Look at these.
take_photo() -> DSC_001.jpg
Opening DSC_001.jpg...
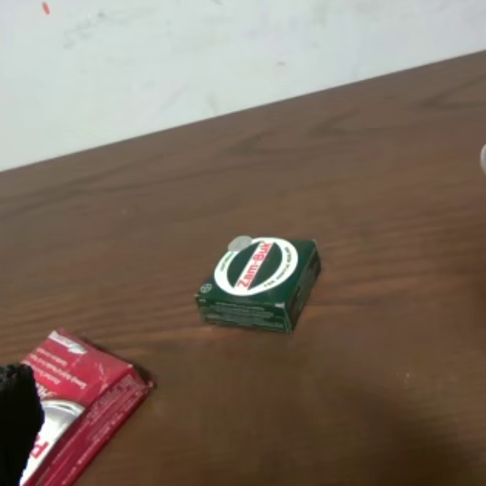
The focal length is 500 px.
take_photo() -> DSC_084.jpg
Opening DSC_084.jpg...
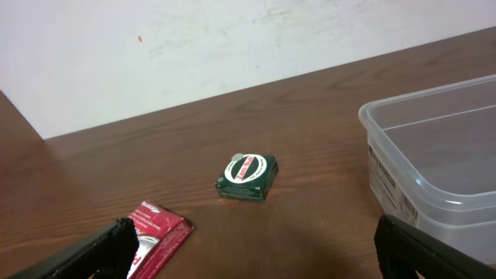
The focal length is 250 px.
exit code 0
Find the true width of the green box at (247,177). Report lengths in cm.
6.6
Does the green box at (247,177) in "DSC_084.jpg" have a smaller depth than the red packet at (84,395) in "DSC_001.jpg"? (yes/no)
no
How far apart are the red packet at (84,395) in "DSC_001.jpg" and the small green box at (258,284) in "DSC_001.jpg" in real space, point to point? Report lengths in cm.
11.7
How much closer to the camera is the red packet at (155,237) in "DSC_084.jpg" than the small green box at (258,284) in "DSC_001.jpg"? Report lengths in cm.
5.3
